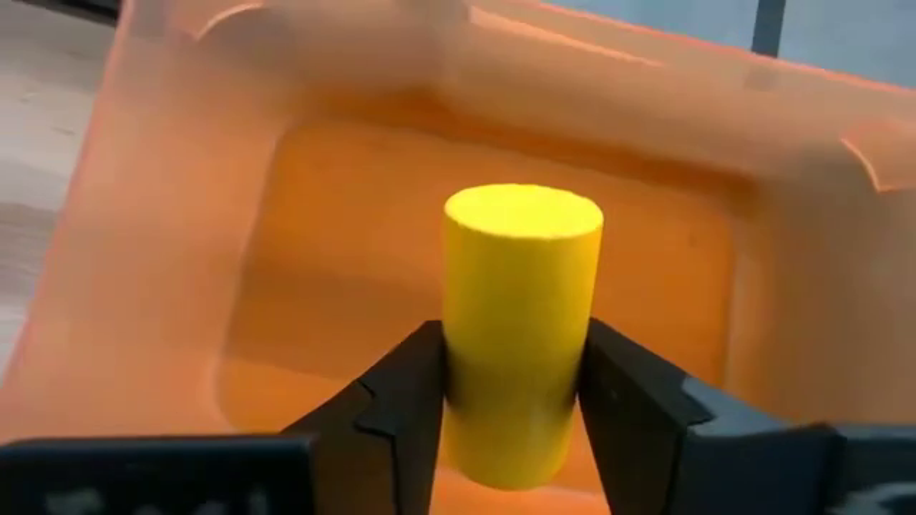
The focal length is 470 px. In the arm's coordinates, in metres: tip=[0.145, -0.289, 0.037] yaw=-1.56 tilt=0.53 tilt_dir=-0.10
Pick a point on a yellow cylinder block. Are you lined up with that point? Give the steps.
Yellow cylinder block: pixel (518, 322)
Spot straight below the gripper: (512, 338)
Offset right in the image ≈ -0.003 m
Offset up in the image ≈ 0.003 m
Image right, in the arm's axes = (cos(yaw), sin(yaw)) = (cos(-1.56), sin(-1.56)) = (0.011, -1.000)
Image up, in the arm's axes = (-sin(yaw), cos(yaw)) = (1.000, 0.011)
Move = offset right · image right + offset up · image up = -0.003 · (0.011, -1.000) + 0.003 · (1.000, 0.011) = (0.003, 0.003) m
Target = tip + move = (0.145, -0.289) + (0.003, 0.003) = (0.148, -0.286) m
Distance to move = √(0.003² + 0.003²) = 0.004 m
Lined up (within 0.02 m)? 0.004 < 0.02, so yes
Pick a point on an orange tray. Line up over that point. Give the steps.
Orange tray: pixel (286, 245)
Spot straight below the gripper: (512, 338)
Offset right in the image ≈ -0.069 m
Offset up in the image ≈ 0.031 m
Image right, in the arm's axes = (cos(yaw), sin(yaw)) = (cos(-1.56), sin(-1.56)) = (0.011, -1.000)
Image up, in the arm's axes = (-sin(yaw), cos(yaw)) = (1.000, 0.011)
Move = offset right · image right + offset up · image up = -0.069 · (0.011, -1.000) + 0.031 · (1.000, 0.011) = (0.030, 0.069) m
Target = tip + move = (0.145, -0.289) + (0.030, 0.069) = (0.175, -0.220) m
Distance to move = √(0.030² + 0.069²) = 0.075 m
Lined up before the move (within 0.02 m)? 0.075 ≥ 0.02, so no
